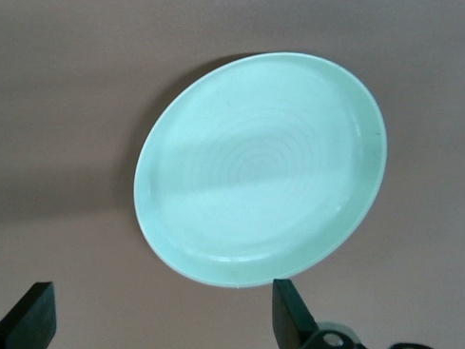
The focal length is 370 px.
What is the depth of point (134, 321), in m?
0.32
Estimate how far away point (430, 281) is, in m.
0.37
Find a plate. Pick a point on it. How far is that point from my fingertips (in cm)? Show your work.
Where the fingertips would meet: pixel (165, 288), depth ≈ 16.4 cm
Plate: pixel (260, 170), depth ≈ 27.5 cm
Ahead = object depth − fingertip depth = 27.5 − 16.4 = 11.1 cm
Right of the fingertips ≈ 6.4 cm
Down from the fingertips ≈ -4.6 cm
Distance = √(ahead² + right² + down²) = √(11.1² + 6.4² + (-4.6)²) = 13.6 cm
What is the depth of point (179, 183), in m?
0.27
